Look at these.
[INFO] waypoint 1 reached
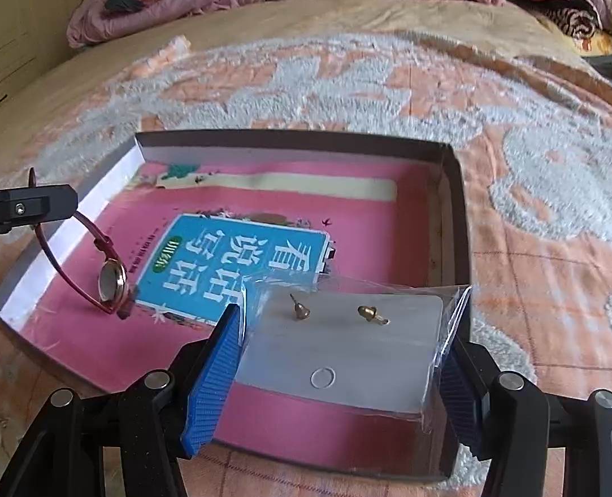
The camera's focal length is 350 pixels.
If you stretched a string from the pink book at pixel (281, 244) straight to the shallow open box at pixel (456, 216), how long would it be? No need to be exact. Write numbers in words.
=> five inches
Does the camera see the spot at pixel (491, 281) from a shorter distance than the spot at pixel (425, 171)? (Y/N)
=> Y
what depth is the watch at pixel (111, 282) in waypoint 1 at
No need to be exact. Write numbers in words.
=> eight inches
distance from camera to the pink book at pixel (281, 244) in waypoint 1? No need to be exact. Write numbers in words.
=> nine inches
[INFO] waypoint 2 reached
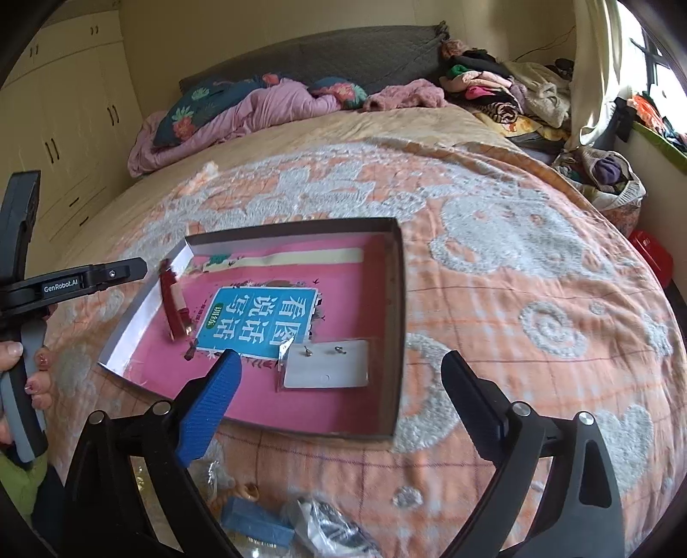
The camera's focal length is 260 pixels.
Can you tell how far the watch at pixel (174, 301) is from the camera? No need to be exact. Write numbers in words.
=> nine inches
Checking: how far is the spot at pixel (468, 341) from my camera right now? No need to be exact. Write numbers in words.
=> eight inches
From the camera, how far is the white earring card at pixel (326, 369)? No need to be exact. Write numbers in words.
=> seven inches
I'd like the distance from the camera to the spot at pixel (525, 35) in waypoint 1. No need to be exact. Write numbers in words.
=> twenty-four inches
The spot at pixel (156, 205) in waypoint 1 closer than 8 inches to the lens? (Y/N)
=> N
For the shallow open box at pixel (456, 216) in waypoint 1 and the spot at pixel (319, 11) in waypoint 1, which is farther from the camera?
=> the spot at pixel (319, 11) in waypoint 1
